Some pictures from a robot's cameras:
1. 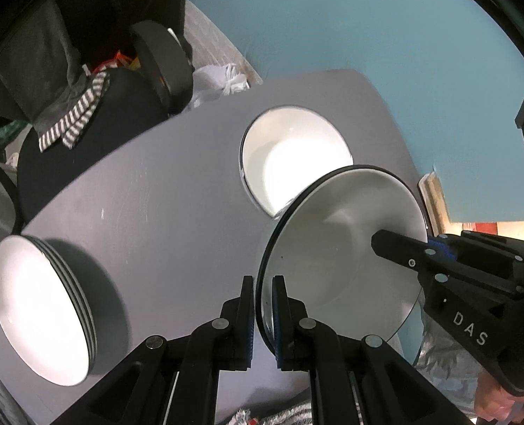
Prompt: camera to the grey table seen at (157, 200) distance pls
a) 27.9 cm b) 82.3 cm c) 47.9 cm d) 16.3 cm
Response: d

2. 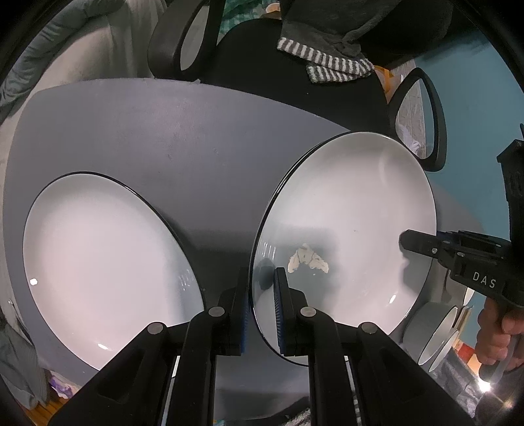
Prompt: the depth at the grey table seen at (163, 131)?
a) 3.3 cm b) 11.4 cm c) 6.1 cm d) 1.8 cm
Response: b

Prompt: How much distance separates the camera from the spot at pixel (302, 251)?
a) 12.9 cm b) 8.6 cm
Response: a

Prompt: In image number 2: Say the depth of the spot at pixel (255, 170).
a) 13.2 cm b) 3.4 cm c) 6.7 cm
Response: a

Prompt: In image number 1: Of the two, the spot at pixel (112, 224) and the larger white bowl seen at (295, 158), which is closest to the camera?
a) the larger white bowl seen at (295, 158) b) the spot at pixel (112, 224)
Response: b

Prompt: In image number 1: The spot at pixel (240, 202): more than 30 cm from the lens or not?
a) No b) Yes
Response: a

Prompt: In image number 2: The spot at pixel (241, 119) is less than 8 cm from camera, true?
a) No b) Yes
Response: a

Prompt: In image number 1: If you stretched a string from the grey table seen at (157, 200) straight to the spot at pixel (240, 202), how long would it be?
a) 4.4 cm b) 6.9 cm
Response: b

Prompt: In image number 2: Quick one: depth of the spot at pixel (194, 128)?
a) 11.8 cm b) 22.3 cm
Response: a

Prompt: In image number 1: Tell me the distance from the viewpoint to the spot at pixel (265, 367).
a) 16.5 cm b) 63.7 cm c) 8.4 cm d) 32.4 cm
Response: a

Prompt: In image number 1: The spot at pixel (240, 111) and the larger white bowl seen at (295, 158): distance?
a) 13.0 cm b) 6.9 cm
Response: b

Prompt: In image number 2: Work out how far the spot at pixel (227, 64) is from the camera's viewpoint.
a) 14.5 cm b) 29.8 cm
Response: b

